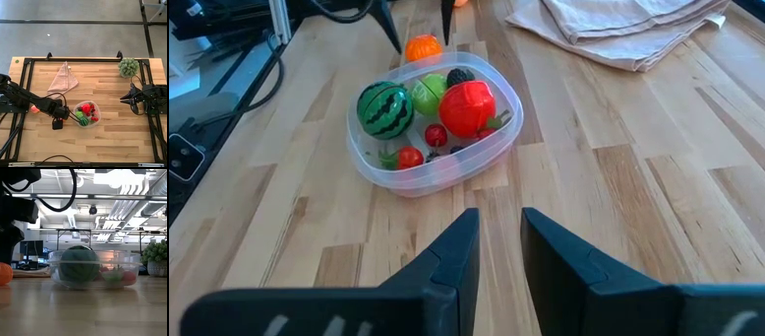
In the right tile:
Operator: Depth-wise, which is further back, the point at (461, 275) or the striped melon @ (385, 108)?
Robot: the striped melon @ (385, 108)
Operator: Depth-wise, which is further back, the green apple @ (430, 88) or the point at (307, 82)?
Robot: the point at (307, 82)
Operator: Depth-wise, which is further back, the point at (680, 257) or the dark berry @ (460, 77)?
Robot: the dark berry @ (460, 77)
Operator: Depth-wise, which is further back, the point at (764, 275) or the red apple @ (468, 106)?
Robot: the red apple @ (468, 106)
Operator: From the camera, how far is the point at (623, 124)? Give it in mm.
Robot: 324 millimetres
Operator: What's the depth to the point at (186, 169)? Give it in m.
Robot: 0.355 metres
